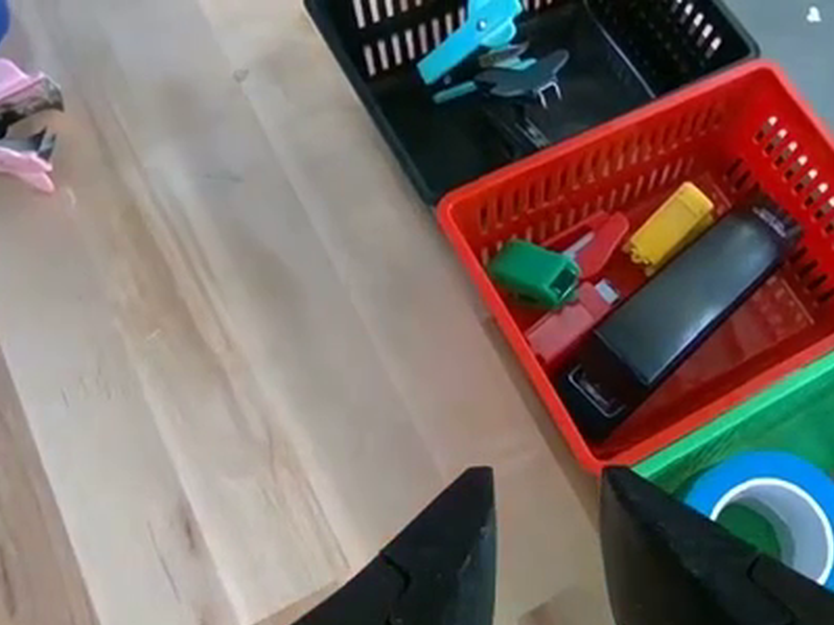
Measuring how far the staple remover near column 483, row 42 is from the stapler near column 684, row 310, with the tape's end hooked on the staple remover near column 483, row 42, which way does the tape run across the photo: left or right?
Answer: Right.
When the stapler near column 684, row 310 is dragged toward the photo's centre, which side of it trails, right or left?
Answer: Right.
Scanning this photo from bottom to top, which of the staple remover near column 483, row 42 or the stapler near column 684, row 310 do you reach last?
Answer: The staple remover.
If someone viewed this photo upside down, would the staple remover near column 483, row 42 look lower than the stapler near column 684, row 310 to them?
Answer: Yes.
